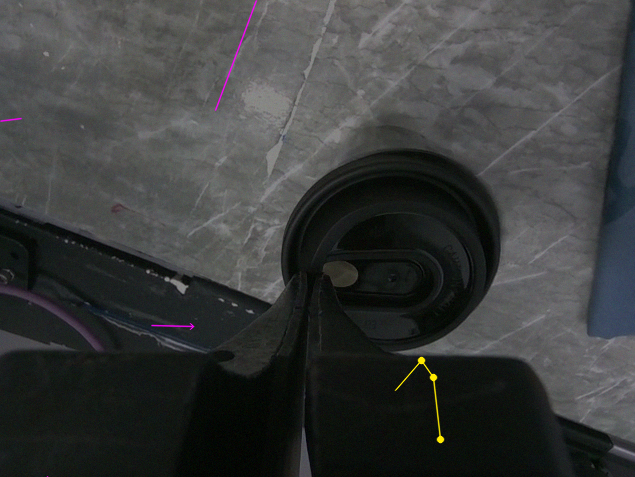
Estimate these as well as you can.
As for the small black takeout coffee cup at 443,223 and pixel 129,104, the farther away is pixel 129,104.
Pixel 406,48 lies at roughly 21.4 centimeters from the camera.
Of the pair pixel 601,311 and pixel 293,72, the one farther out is pixel 601,311.
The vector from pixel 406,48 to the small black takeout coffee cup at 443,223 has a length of 12.4 centimeters.
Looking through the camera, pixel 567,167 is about 23.6 centimeters away.
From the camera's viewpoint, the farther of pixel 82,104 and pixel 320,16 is pixel 82,104.
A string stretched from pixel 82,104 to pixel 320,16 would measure 16.0 centimeters.
